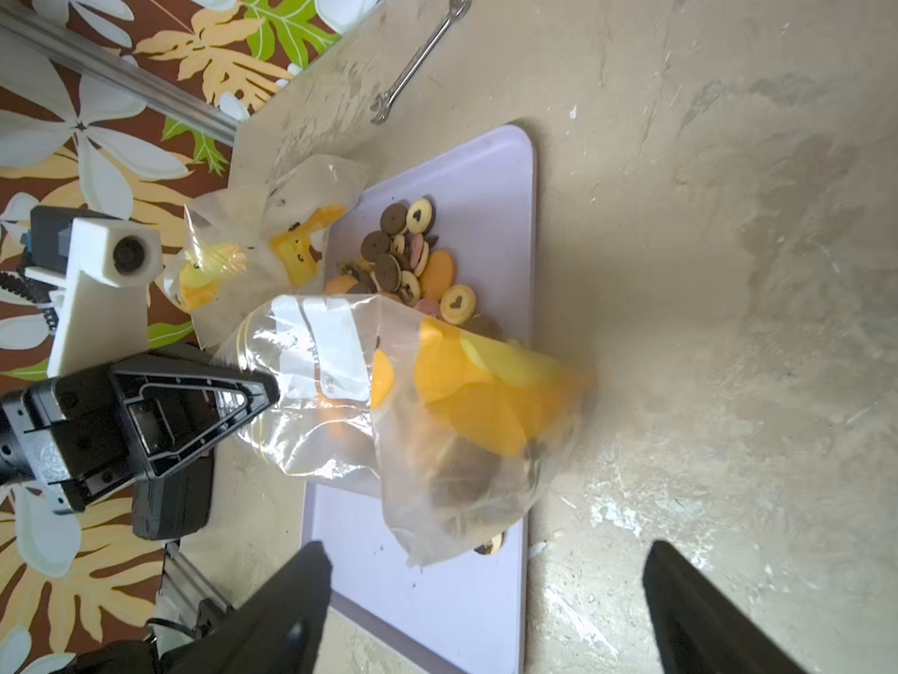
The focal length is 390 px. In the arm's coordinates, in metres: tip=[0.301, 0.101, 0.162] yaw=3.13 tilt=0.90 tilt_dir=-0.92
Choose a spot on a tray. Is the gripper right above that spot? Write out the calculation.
Tray: pixel (446, 613)
Where the gripper would land: (657, 490)
Gap right in the picture ≈ -0.156 m
Gap up in the picture ≈ -0.096 m
Picture right, in the arm's axes = (cos(yaw), sin(yaw)) = (cos(3.13), sin(3.13)) = (-1.000, 0.012)
Picture up, in the arm's axes = (-sin(yaw), cos(yaw)) = (-0.012, -1.000)
Move = gap right × picture right + gap up × picture up = -0.156 × (-1.000, 0.012) + (-0.096) × (-0.012, -1.000) = (0.157, 0.094) m
New position = tip + move = (0.301, 0.101) + (0.157, 0.094) = (0.458, 0.195) m
Length of the move = √(0.157² + 0.094²) = 0.183 m
Lined up (within 0.02 m)? 0.183 ≥ 0.02, so no
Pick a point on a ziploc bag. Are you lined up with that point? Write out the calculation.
Ziploc bag: pixel (424, 415)
Where the gripper would land: (657, 490)
Gap right in the picture ≈ -0.056 m
Gap up in the picture ≈ 0.035 m
Picture right, in the arm's axes = (cos(yaw), sin(yaw)) = (cos(3.13), sin(3.13)) = (-1.000, 0.012)
Picture up, in the arm's axes = (-sin(yaw), cos(yaw)) = (-0.012, -1.000)
Move = gap right × picture right + gap up × picture up = -0.056 × (-1.000, 0.012) + 0.035 × (-0.012, -1.000) = (0.056, -0.036) m
New position = tip + move = (0.301, 0.101) + (0.056, -0.036) = (0.357, 0.065) m
Length of the move = √(0.056² + (-0.036)²) = 0.067 m
Lined up (within 0.02 m)? 0.067 ≥ 0.02, so no
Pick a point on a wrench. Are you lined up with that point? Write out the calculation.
Wrench: pixel (378, 118)
Where the gripper would land: (657, 490)
Gap right in the picture ≈ -0.255 m
Gap up in the picture ≈ 0.338 m
Picture right, in the arm's axes = (cos(yaw), sin(yaw)) = (cos(3.13), sin(3.13)) = (-1.000, 0.012)
Picture up, in the arm's axes = (-sin(yaw), cos(yaw)) = (-0.012, -1.000)
Move = gap right × picture right + gap up × picture up = -0.255 × (-1.000, 0.012) + 0.338 × (-0.012, -1.000) = (0.251, -0.341) m
New position = tip + move = (0.301, 0.101) + (0.251, -0.341) = (0.552, -0.240) m
Length of the move = √(0.251² + (-0.341)²) = 0.423 m
Lined up (within 0.02 m)? 0.423 ≥ 0.02, so no
